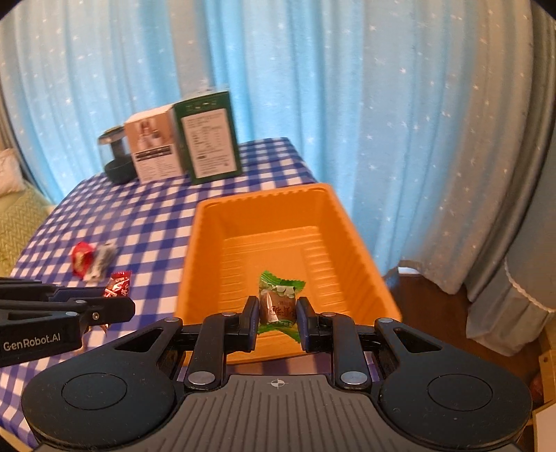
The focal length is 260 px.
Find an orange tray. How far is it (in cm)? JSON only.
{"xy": [294, 233], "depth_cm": 42.2}
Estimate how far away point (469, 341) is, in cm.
92.1
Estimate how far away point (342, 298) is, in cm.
31.6
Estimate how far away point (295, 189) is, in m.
0.410
